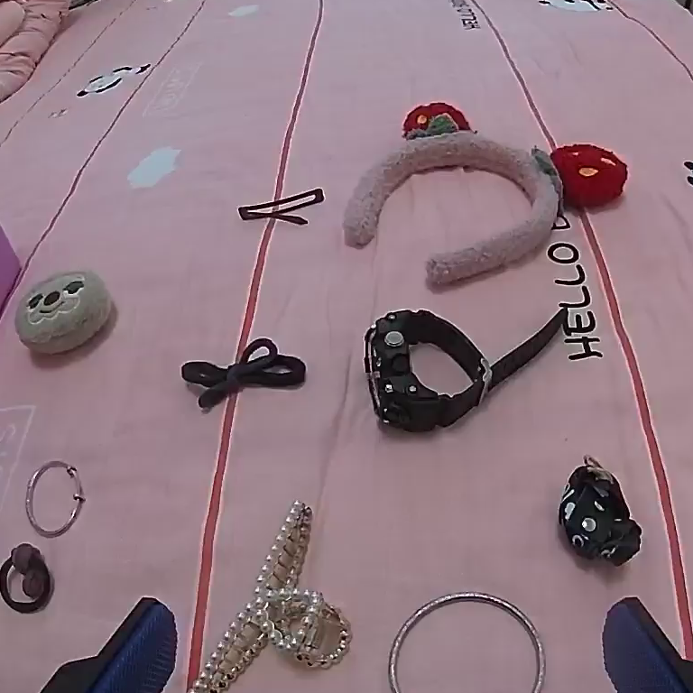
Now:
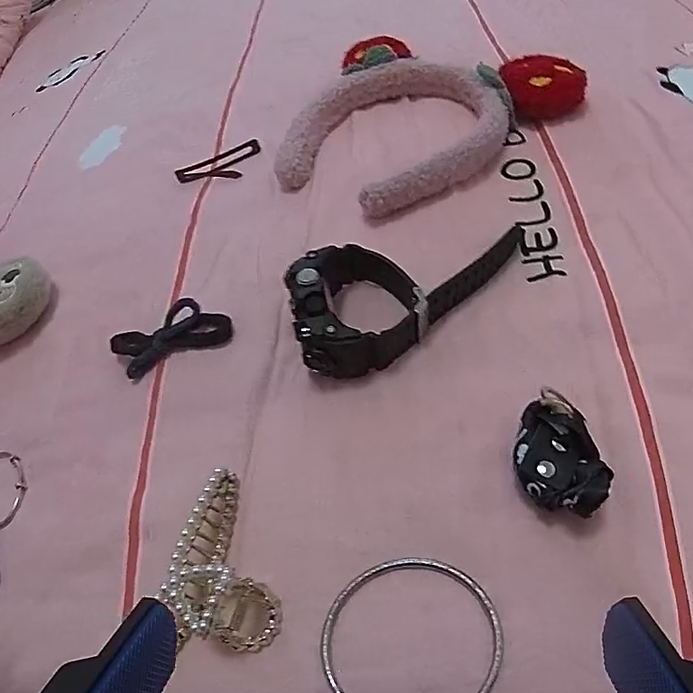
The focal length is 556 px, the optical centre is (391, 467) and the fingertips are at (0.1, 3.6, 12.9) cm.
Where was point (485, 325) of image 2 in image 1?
[535, 395]
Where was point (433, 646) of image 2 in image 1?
[486, 668]
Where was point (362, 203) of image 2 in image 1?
[428, 270]
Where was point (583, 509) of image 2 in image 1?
[617, 559]
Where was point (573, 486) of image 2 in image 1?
[610, 540]
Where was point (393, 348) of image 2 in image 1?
[459, 410]
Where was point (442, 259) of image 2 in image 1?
[499, 332]
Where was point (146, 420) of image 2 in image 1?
[218, 450]
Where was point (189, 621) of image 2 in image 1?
[275, 638]
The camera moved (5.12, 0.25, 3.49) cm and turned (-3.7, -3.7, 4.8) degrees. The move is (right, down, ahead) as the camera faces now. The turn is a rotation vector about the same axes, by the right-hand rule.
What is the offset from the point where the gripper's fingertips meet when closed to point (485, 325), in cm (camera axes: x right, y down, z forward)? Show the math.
In image 1: (535, 395)
Lens distortion: small
Corrected for the turn = (535, 395) rotated by (3.7, 3.7, -4.8) degrees = (568, 343)
Parallax in x = 568 − 485 = 83 px
Pixels from centre = 568 − 391 = 177 px
Depth = (focal length × move right − pixels from centre × move ahead) ÷ parallax = (556 × 5.12 − 177 × 3.49) ÷ 83 = (2846.72 − 617.73) ÷ 83 = 2228.99 ÷ 83 = 26.9 cm
Right of the camera ≈ 4.7 cm
Down from the camera ≈ -7.1 cm
From the fingertips = (right, down, depth) − fingertips = (4.7, -7.1, 26.9) − (0.1, 3.6, 12.9) = (4.6, -10.7, 14.0) cm
Between the fingers? no
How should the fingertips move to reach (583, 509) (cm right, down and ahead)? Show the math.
In image 1: (617, 559)
Lens distortion: too large to triangulate
Depth by eye ≈ 20.5 cm
Right of the camera ≈ 7.4 cm
Down from the camera ≈ 1.6 cm
From the fingertips = (right, down, depth) − fingertips = (7.4, 1.6, 20.5) − (0.1, 3.6, 12.9) = (7.3, -2.0, 7.6) cm
Between the fingers? no
